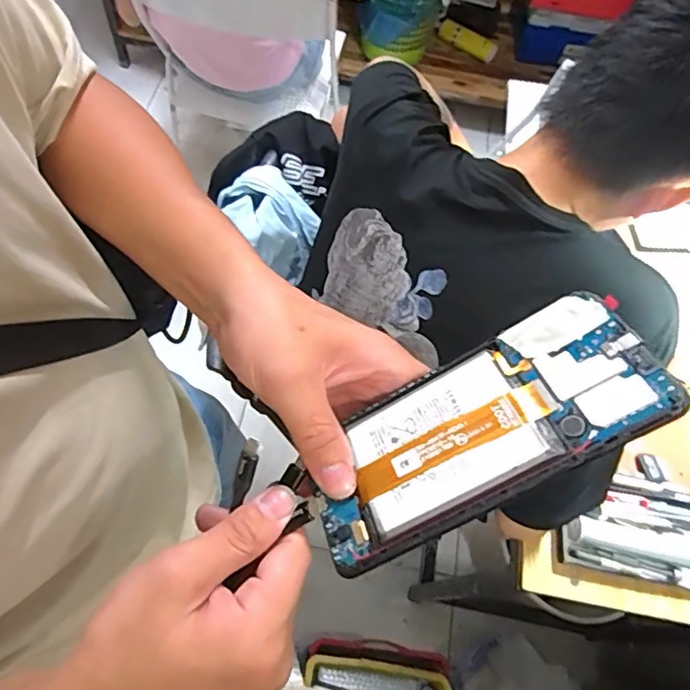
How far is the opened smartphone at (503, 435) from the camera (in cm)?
25.1
